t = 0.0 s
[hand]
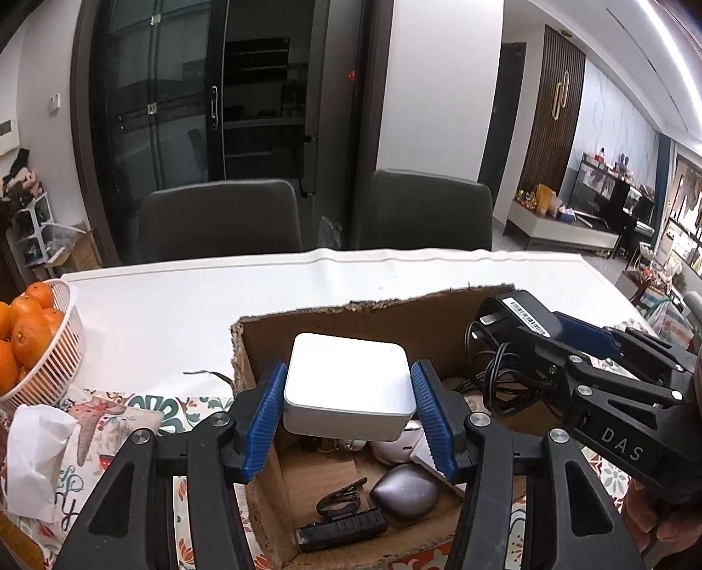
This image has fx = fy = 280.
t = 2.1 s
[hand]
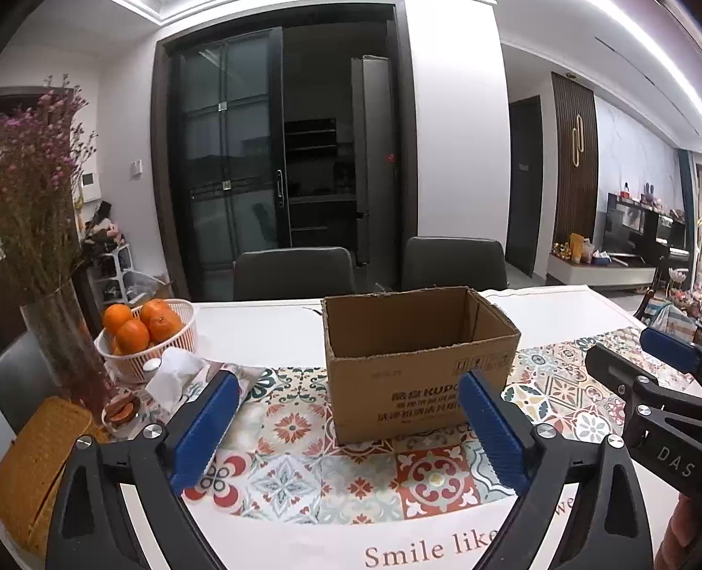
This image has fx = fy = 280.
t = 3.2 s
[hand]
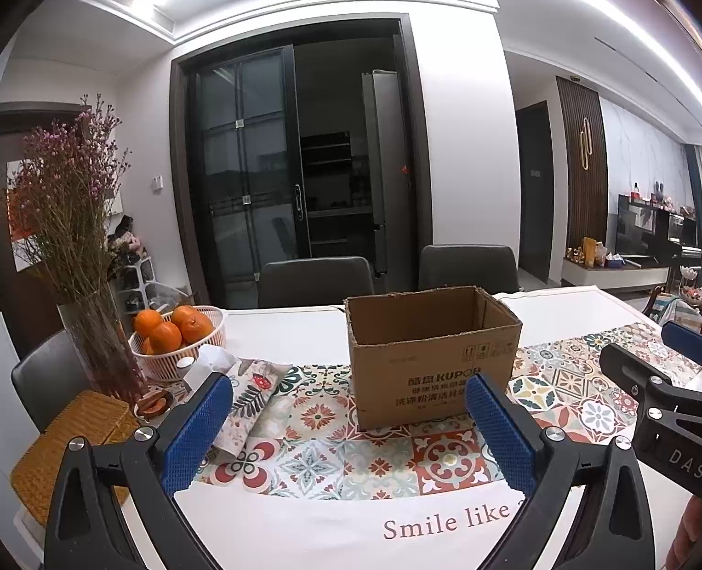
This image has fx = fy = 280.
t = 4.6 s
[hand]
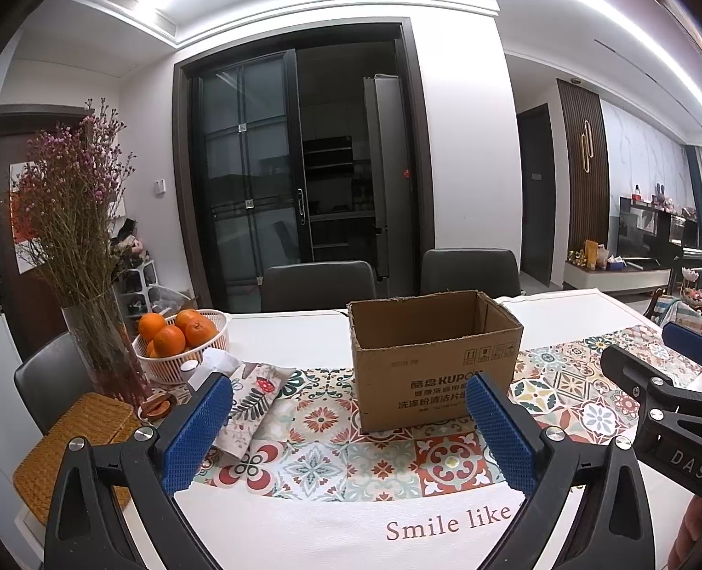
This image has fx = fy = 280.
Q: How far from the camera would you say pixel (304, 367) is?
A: Around 54.7 cm
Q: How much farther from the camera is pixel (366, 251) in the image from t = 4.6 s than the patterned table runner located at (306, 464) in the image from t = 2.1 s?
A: 319.5 cm
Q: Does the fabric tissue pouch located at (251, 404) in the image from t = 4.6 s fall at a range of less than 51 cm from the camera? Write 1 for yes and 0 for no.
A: 1
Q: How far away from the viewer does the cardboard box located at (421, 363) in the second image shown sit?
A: Around 28.6 cm
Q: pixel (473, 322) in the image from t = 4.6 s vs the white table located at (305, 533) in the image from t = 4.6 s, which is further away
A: Pixel (473, 322) in the image from t = 4.6 s
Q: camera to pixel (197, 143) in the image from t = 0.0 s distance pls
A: Around 108.7 cm
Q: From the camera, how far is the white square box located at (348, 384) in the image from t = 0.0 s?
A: Around 10.6 cm
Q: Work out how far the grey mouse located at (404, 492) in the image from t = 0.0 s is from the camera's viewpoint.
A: Around 18.0 cm
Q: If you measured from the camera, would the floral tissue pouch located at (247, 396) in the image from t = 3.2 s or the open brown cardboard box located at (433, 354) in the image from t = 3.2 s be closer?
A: The open brown cardboard box
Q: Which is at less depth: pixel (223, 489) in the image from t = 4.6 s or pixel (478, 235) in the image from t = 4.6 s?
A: Pixel (223, 489) in the image from t = 4.6 s
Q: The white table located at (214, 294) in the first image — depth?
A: Around 40.8 cm
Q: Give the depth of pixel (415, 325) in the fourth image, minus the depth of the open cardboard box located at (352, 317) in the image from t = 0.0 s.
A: 28.5 cm
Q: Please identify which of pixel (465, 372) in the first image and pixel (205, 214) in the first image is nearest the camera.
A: Pixel (465, 372) in the first image
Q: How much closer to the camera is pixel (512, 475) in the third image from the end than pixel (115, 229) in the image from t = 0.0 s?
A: 113.8 cm
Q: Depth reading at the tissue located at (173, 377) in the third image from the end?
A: Around 30.6 cm
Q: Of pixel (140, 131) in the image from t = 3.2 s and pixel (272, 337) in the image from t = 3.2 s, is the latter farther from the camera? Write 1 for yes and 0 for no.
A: 0
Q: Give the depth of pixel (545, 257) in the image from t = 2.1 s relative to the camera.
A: Around 248.0 cm
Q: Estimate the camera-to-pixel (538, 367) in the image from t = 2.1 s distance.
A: Around 43.6 cm
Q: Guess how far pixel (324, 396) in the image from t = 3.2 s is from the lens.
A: Around 44.8 cm
